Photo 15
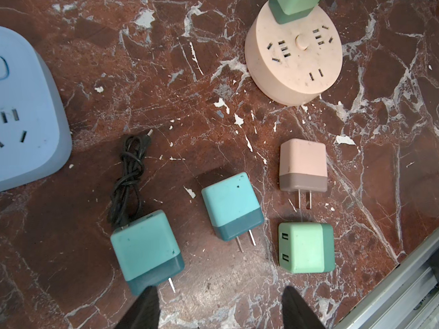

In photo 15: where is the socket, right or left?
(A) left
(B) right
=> (B)
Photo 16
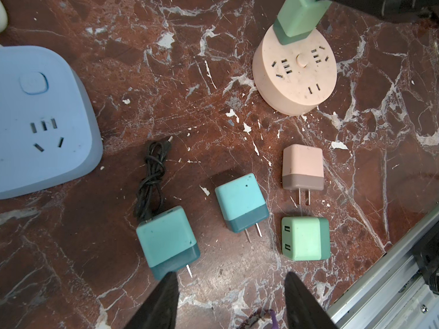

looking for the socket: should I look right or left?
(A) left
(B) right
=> (B)
